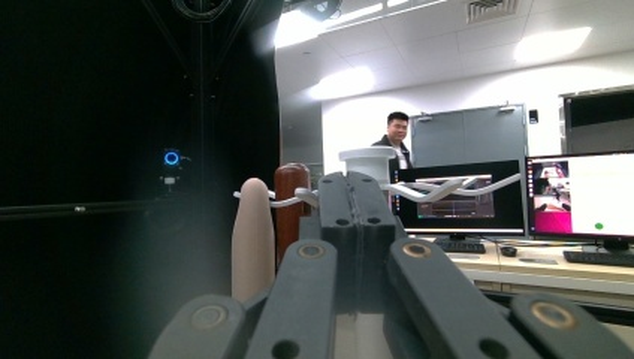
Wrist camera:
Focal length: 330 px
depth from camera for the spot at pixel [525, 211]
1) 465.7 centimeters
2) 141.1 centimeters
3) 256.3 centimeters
2
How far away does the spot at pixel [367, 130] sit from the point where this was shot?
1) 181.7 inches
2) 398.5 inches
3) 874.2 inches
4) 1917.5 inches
1
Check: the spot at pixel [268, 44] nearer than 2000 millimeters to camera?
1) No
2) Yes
2
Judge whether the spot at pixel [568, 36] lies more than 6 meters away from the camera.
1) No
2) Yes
1
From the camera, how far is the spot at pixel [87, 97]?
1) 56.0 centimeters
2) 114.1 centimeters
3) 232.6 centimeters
2
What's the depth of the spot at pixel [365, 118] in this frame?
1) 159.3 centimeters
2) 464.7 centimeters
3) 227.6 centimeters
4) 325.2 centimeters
2
